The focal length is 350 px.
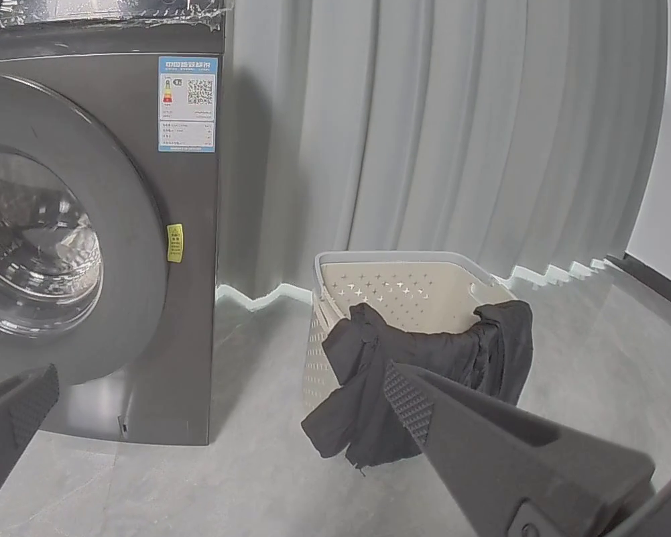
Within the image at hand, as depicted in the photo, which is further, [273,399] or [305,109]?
[305,109]

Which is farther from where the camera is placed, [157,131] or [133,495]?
[133,495]

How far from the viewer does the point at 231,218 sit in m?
1.028

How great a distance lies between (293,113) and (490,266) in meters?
1.061

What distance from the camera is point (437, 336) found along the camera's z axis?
611 mm

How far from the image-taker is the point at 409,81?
95.8cm

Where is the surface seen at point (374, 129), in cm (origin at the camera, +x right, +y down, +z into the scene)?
(13.6, -42.0, 105.2)

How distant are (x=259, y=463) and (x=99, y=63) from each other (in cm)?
75.6

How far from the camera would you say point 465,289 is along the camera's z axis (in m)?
0.848

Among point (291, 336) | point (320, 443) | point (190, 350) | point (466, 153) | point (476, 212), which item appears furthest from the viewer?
point (476, 212)

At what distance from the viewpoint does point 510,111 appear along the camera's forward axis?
112.6 cm

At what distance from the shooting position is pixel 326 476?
0.693 meters

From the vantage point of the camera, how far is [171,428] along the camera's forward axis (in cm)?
60.4

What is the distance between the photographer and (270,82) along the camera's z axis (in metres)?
0.816

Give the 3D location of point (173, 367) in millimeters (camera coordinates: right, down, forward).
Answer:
(-247, 168, 522)

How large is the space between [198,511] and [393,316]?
1.968 ft

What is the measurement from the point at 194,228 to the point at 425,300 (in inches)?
25.29

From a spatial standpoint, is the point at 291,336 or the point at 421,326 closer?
the point at 421,326

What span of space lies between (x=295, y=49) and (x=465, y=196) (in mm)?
801

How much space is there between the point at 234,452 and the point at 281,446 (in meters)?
0.098

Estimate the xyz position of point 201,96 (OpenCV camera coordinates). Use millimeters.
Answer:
(-142, -191, 337)

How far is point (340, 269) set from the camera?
78.9 cm

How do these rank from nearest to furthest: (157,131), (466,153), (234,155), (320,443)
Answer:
(157,131), (320,443), (234,155), (466,153)
